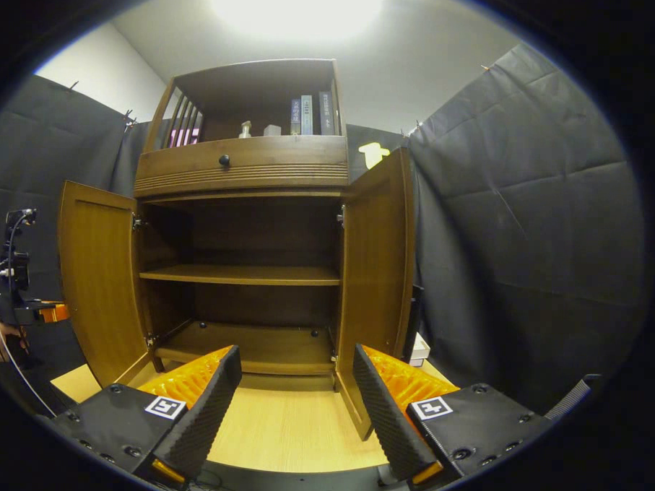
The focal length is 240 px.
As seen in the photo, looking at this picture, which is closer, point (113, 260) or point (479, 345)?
point (113, 260)

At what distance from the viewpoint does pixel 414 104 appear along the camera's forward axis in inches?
54.81

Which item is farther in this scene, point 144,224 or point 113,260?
point 144,224

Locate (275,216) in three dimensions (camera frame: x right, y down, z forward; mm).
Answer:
(-206, -131, 904)

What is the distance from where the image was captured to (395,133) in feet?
4.842

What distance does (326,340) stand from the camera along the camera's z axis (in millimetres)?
760

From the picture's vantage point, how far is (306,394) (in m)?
0.534

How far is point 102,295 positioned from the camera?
1.203 feet

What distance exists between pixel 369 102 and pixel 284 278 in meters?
1.667

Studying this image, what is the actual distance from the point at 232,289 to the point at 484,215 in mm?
1104

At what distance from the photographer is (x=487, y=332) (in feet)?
2.398

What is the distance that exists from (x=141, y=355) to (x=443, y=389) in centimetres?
77.0

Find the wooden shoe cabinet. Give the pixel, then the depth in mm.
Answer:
(243, 170), 493 mm

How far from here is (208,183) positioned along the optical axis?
480 millimetres

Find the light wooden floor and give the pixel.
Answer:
(283, 434)

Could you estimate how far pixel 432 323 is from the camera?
106.8 centimetres

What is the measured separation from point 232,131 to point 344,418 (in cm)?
120.7

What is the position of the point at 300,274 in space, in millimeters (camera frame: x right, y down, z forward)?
(-69, 87, 600)

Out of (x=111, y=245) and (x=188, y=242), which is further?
(x=188, y=242)
